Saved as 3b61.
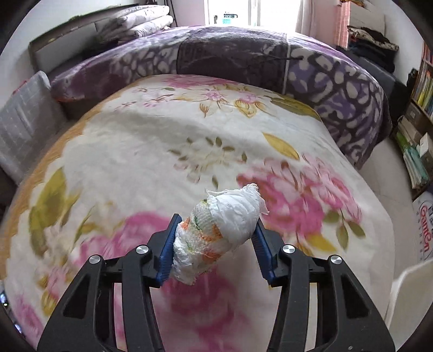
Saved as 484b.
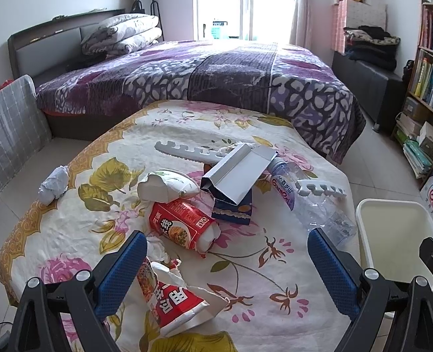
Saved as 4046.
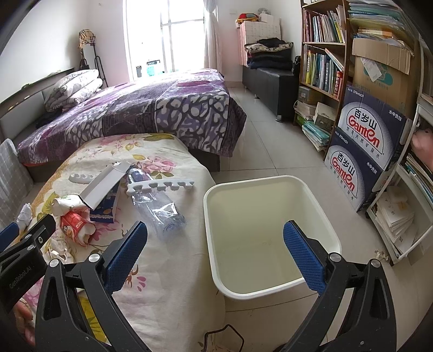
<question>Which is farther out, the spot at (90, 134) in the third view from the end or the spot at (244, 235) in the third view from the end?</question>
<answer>the spot at (90, 134) in the third view from the end</answer>
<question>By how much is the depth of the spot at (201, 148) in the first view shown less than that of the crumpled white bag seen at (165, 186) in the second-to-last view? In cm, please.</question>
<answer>7.0 centimetres</answer>
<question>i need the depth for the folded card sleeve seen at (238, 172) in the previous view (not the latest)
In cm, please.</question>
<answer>29.2 centimetres</answer>
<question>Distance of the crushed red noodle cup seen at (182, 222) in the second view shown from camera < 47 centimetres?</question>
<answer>yep</answer>
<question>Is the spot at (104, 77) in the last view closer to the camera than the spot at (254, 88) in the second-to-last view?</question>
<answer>nope</answer>
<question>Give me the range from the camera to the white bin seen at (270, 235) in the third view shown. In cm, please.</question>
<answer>43.7 centimetres</answer>
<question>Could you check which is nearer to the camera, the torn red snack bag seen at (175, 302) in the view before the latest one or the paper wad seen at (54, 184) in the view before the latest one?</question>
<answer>the torn red snack bag</answer>
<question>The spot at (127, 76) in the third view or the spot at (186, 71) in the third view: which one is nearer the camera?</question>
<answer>the spot at (186, 71) in the third view</answer>
